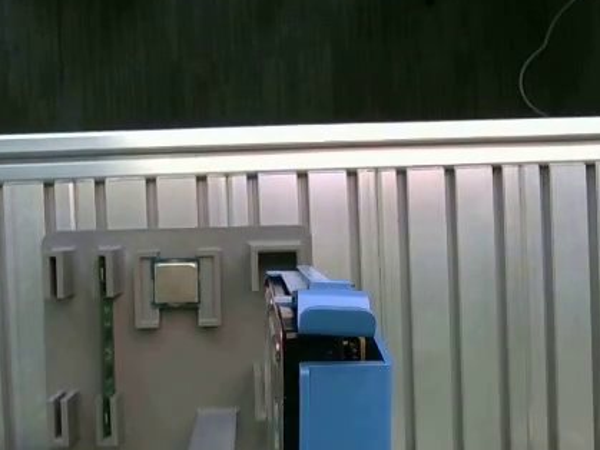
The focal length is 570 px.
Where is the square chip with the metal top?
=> It sits between two raised holders on the grey fixture.
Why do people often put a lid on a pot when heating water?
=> A lid keeps the heat in, so the water boils sooner.
the depth at point <234, 27>, in cm?
=> 123.7cm
I need to know which is nearer the camera, the spot @ <341, 391> or the grey parts fixture @ <172, 364>.
=> the spot @ <341, 391>
What's the depth to point <490, 139>, in cm?
=> 46.5cm
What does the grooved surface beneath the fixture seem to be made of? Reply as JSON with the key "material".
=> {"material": "metal"}
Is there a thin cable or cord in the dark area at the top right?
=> Yes, there is.
